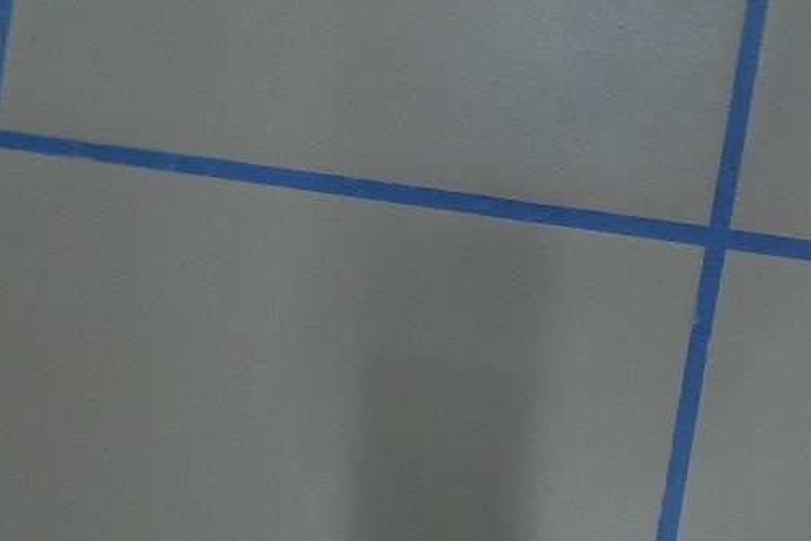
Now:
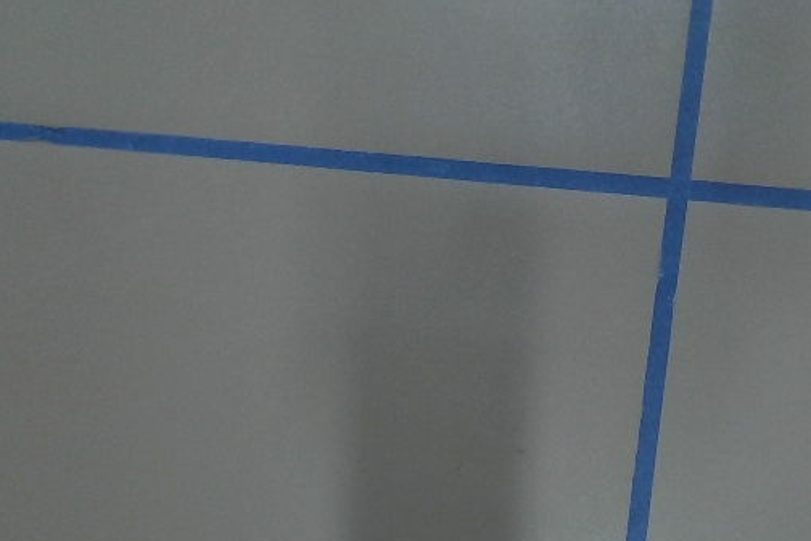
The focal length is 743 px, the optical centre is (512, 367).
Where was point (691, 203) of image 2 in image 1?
[729, 252]
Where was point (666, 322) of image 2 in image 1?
[698, 368]
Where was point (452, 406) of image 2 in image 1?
[483, 440]
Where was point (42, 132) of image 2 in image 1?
[83, 148]
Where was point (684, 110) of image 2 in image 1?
[725, 160]
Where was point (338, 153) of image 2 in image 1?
[381, 185]
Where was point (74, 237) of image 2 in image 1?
[111, 254]
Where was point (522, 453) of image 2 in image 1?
[549, 489]
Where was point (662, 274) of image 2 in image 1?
[696, 320]
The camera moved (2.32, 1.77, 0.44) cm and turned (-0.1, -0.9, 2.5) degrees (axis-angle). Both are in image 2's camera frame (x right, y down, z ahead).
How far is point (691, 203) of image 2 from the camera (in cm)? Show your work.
In image 1: (729, 252)
Lens distortion: small
Corrected for the turn = (729, 252) rotated by (0.1, 0.9, -2.5) degrees = (736, 240)
Shift in x = 736 - 691 = 45 px
Pixels from centre = 736 - 512 = 224 px
Depth = (focal length × move right - pixels from centre × move ahead) / shift = (743 × 2.32 - 224 × 0.44) / 45 = (1723.76 - 98.56) / 45 = 1625.2 / 45 = 36.1 cm
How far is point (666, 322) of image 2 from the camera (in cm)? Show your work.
In image 1: (698, 368)
Lens distortion: small
Corrected for the turn = (698, 368) rotated by (0.1, 0.9, -2.5) degrees = (710, 358)
Shift in x = 710 - 666 = 44 px
Pixels from centre = 710 - 512 = 198 px
Depth = (focal length × move right - pixels from centre × move ahead) / shift = (743 × 2.32 - 198 × 0.44) / 44 = (1723.76 - 87.12) / 44 = 1636.64 / 44 = 37.2 cm
